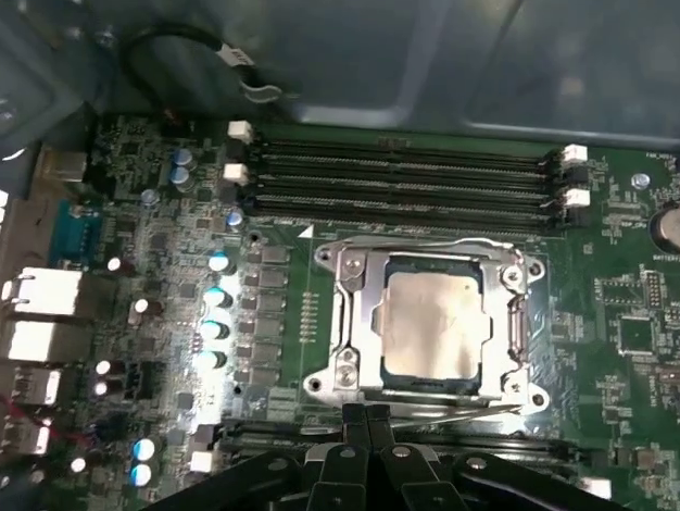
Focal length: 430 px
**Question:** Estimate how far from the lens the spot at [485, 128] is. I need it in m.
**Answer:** 0.201

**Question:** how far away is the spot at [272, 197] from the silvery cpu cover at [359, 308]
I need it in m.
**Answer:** 0.063

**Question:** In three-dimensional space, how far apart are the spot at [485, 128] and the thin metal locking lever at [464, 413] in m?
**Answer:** 0.128

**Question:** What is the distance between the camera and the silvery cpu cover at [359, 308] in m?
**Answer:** 0.182

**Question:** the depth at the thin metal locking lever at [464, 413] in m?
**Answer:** 0.177

